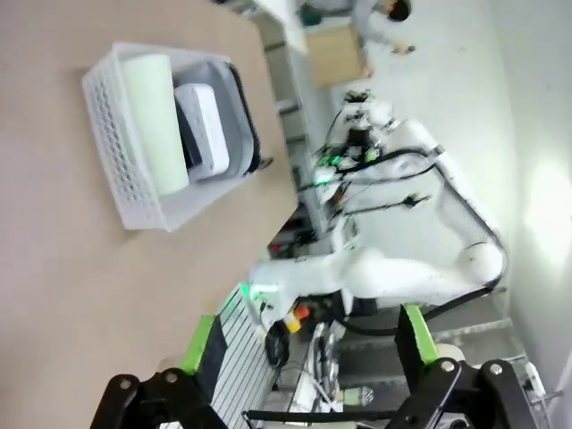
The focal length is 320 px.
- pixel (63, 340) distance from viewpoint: 0.25m.
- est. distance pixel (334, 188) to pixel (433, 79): 1.75m.
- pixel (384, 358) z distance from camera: 3.25m.
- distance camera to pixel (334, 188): 2.02m.
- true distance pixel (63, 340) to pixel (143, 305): 0.13m.
